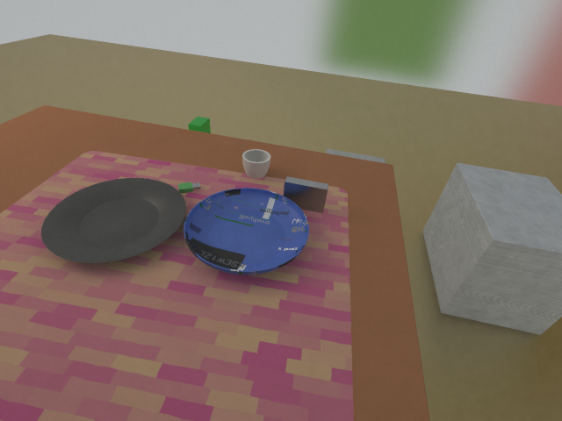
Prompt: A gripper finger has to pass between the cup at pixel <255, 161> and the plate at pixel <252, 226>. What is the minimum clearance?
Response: 54 mm

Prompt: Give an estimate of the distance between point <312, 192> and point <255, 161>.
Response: 146 mm

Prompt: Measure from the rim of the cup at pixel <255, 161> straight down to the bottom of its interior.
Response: 31 mm

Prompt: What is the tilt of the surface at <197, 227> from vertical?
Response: 64 deg

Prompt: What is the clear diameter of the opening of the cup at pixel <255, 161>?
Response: 41 mm

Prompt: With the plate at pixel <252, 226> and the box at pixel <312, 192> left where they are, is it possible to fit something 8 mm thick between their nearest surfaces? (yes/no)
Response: No

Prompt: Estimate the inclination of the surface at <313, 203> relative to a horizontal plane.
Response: 90 deg

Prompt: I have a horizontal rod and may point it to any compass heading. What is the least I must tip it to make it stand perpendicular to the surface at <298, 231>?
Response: 63 deg

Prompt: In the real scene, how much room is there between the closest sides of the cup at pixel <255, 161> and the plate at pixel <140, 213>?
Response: 117 mm

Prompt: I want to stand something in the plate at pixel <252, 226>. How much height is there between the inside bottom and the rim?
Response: 20 mm

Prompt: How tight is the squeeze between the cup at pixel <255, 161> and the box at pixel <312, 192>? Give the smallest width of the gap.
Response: 64 mm

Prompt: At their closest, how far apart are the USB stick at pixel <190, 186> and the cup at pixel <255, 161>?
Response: 79 mm

